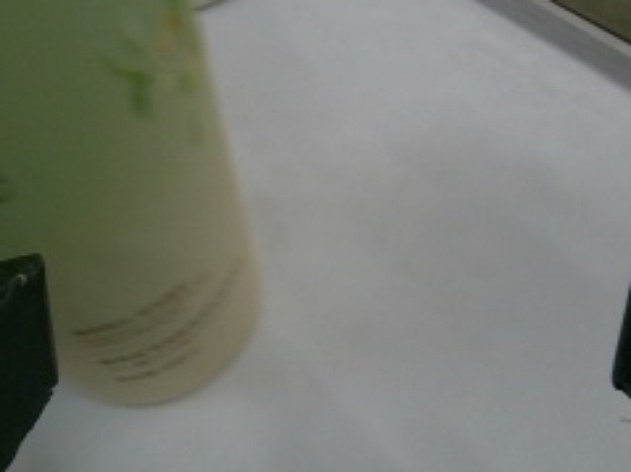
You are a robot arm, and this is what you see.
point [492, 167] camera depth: 23.0 cm
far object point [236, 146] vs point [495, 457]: point [236, 146]
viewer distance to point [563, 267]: 20.5 cm
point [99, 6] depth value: 9.0 cm
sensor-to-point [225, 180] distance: 14.6 cm
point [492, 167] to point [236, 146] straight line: 10.5 cm
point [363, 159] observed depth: 23.6 cm
